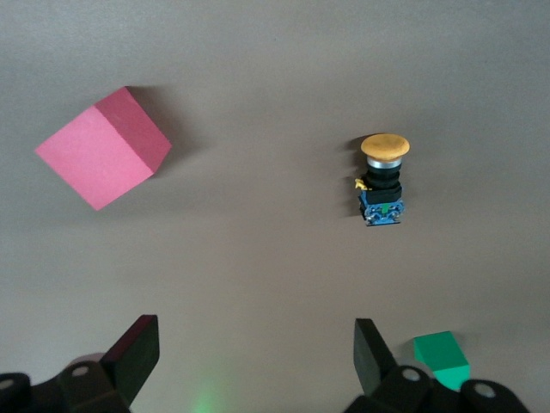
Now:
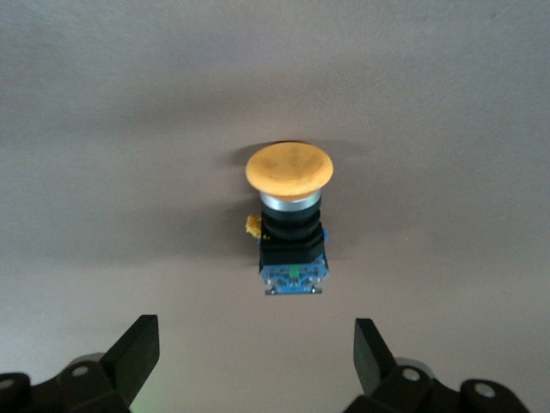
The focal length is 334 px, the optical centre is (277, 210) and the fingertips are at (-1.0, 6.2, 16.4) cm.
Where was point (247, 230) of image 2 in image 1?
[356, 186]
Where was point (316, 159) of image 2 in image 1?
[400, 140]
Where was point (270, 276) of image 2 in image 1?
[370, 213]
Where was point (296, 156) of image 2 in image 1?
[388, 139]
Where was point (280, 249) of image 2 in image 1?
[377, 193]
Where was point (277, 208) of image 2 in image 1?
[378, 167]
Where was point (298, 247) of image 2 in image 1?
[388, 192]
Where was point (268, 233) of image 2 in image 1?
[370, 185]
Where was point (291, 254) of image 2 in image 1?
[384, 196]
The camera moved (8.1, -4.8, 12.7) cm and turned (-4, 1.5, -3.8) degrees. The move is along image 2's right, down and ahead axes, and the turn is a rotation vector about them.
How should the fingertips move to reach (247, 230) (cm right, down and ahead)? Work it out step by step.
Match in image 1: (356, 186)
Lens distortion: small
Corrected for the turn = (356, 186) rotated by (4, -1.5, 3.8) degrees = (350, 168)
Shift in x = 350 - 247 = 103 px
Pixels from centre = 350 - 277 = 73 px
Depth = (focal length × move right - pixels from centre × move ahead) / shift = (334 × 8.1 - 73 × 12.7) / 103 = (2705.4 - 927.1) / 103 = 1778.3 / 103 = 17.3 cm
Right of the camera = (x - centre x) × depth / focal length = (247 - 277) × 17.3 / 334 = -1.6 cm
Down from the camera = (y - centre y) × depth / focal length = (230 - 210) × 17.3 / 334 = 1.0 cm
Offset = (right, down, depth) - fingertips = (-1.6, 1.0, 17.3) - (-1.0, 6.2, 16.4) = (-0.6, -5.2, 0.9) cm
Between the fingers? no
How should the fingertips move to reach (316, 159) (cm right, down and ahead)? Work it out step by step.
Match in image 1: (400, 140)
Lens distortion: small
Corrected for the turn = (400, 140) rotated by (4, -1.5, 3.8) degrees = (397, 124)
Shift in x = 397 - 316 = 81 px
Pixels from centre = 397 - 277 = 120 px
Depth = (focal length × move right - pixels from centre × move ahead) / shift = (334 × 8.1 - 120 × 12.7) / 81 = (2705.4 - 1524) / 81 = 1181.4 / 81 = 14.6 cm
Right of the camera = (x - centre x) × depth / focal length = (316 - 277) × 14.6 / 334 = 1.7 cm
Down from the camera = (y - centre y) × depth / focal length = (159 - 210) × 14.6 / 334 = -2.2 cm
Offset = (right, down, depth) - fingertips = (1.7, -2.2, 14.6) - (-1.0, 6.2, 16.4) = (2.7, -8.4, -1.8) cm
Between the fingers? no
